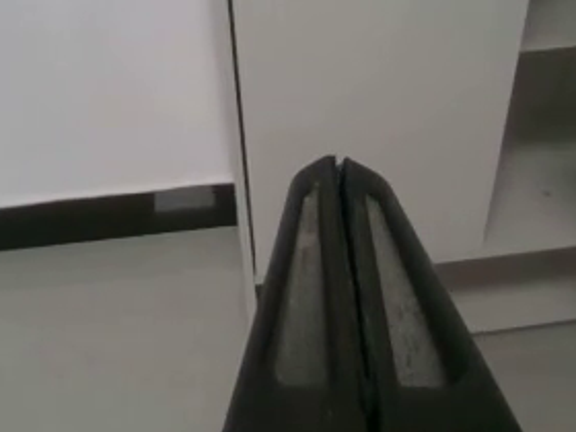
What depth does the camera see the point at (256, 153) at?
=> 20.6 inches, roughly.
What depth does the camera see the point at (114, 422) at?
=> 26.3 inches, roughly.
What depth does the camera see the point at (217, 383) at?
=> 27.4 inches, roughly.
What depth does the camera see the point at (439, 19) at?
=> 19.1 inches, roughly.
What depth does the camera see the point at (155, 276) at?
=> 31.1 inches, roughly.
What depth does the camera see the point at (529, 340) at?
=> 28.8 inches, roughly.
